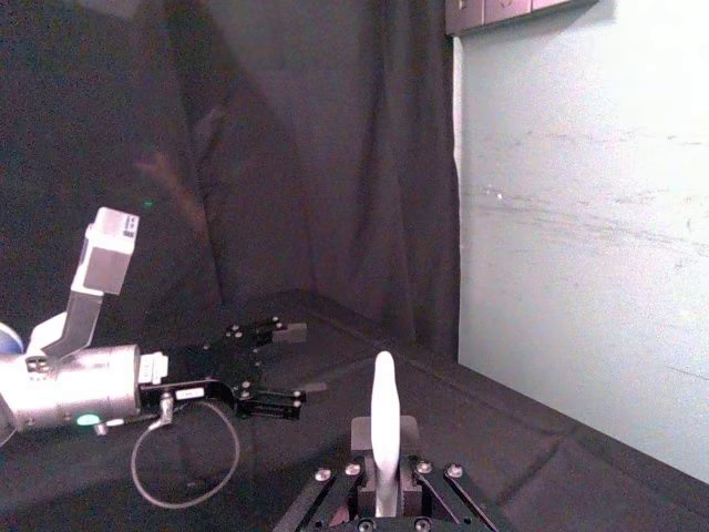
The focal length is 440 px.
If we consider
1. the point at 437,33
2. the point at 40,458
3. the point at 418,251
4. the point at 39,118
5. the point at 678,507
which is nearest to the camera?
the point at 678,507

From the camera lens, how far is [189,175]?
2.454 feet

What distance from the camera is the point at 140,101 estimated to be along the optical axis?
0.68m

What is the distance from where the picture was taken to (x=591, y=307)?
73.2cm

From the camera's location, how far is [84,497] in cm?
40.2

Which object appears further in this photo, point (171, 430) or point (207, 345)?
point (171, 430)

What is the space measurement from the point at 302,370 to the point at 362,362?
0.270 ft

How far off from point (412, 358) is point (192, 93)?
548mm

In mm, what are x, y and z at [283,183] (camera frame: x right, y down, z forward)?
(-134, -158, 827)

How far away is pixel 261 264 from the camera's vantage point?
2.829ft

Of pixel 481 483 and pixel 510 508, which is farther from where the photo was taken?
pixel 481 483

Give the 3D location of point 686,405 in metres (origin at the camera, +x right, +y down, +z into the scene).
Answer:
(0.498, 0.207, 0.648)

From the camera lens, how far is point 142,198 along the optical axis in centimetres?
72.1

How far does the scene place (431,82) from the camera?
0.82 metres

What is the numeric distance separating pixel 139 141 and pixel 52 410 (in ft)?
1.64

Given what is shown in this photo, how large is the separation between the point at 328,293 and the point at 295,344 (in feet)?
0.87

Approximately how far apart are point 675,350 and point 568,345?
0.16m

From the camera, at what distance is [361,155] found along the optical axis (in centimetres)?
84.8

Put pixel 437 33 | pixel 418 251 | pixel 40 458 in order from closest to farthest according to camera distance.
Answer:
pixel 40 458
pixel 437 33
pixel 418 251

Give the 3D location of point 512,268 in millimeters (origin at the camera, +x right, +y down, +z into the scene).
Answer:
(305, 4, 840)

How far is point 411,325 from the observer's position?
3.169 ft
